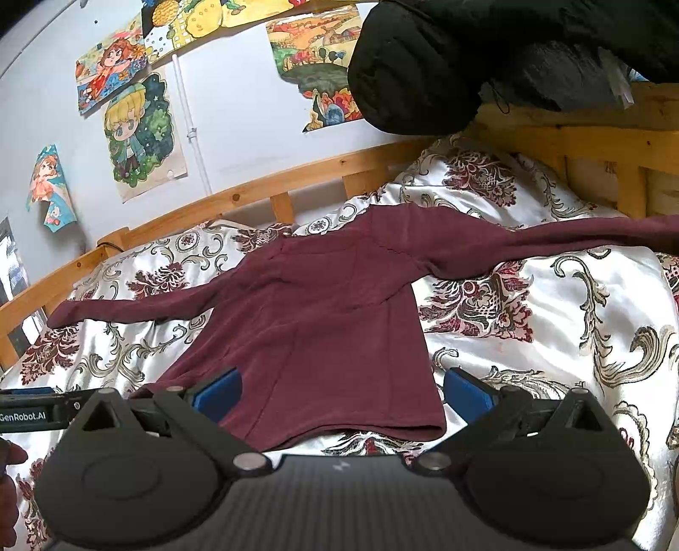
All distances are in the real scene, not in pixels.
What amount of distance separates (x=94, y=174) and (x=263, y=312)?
84.3 cm

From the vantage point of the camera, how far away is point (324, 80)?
2.295ft

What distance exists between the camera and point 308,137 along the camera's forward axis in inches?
30.07

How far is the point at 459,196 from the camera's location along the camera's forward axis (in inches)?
19.92

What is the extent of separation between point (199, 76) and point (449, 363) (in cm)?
93.0

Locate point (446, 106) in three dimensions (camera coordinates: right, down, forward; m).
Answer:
(0.179, -0.328, 0.458)

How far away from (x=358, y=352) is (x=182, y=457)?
0.28 meters

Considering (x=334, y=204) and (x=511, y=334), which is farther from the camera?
(x=334, y=204)

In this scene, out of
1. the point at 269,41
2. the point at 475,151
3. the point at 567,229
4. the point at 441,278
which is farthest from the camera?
the point at 269,41

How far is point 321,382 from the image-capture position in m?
0.31

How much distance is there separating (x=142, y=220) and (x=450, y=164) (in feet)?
2.87

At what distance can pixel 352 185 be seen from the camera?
29.90 inches

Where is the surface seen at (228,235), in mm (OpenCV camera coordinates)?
(-288, -148, 746)

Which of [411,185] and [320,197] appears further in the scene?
[320,197]

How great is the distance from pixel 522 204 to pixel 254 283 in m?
0.49

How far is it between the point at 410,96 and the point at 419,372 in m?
0.45

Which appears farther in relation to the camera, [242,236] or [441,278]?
[242,236]

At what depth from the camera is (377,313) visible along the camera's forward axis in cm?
38.6

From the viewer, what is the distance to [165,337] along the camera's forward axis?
49.7 centimetres

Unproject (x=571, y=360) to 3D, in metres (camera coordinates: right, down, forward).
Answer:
(0.201, 0.058, 0.221)

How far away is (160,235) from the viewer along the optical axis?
0.77 metres

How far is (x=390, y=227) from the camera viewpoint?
1.787 feet

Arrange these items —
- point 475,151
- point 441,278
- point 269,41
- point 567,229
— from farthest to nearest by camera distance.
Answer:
point 269,41, point 475,151, point 441,278, point 567,229
